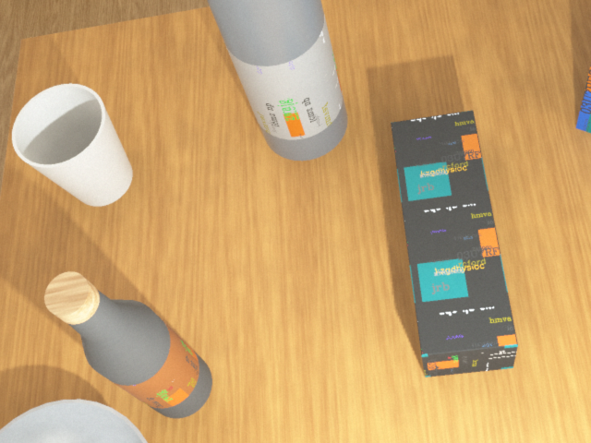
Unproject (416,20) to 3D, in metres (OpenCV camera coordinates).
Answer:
(0.128, -0.213, 0.838)

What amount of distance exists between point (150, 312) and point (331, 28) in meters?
0.41

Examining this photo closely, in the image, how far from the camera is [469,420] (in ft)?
2.13

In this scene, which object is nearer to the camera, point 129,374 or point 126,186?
point 129,374

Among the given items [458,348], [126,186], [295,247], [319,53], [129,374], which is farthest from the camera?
[126,186]

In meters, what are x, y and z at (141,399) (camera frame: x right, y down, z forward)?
(-0.123, 0.143, 0.636)

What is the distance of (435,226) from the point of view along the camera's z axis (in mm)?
658

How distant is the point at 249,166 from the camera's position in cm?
79.7

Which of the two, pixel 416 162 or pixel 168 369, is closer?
pixel 168 369

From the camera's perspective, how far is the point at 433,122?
702mm

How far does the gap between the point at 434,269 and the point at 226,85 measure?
1.094 ft

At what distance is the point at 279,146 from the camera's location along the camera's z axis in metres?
0.77

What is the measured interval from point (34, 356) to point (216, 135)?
282 mm

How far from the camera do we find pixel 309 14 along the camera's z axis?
0.62 metres

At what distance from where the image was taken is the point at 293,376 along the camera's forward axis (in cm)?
69.3

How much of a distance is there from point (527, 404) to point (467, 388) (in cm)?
4.9

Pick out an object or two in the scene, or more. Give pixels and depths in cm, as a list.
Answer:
- cup [66,136]: 79.8 cm
- bottle [132,347]: 56.1 cm

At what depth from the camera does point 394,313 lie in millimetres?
701
